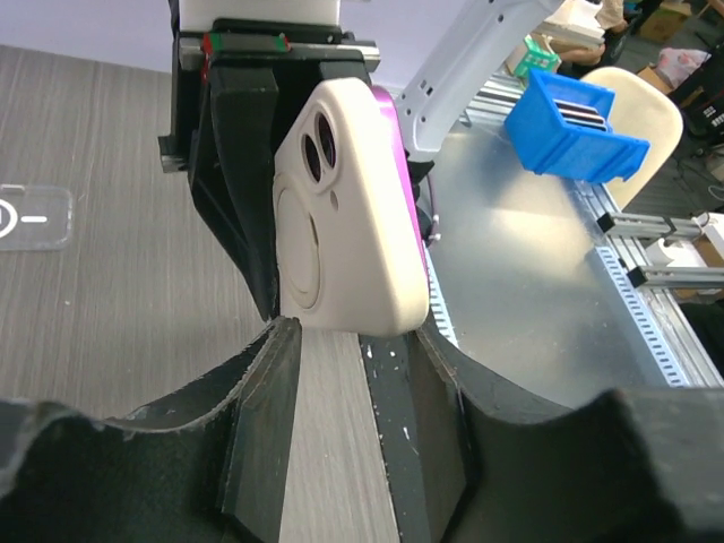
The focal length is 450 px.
Is the spot at (104, 240) more distant from the camera than 100 centimetres?
=> No
Tell me whether the spot at (381, 294) is closer to the camera than the spot at (460, 110).
=> Yes
Distance from camera to the spot at (708, 208): does it exceed 600 centimetres?
=> No
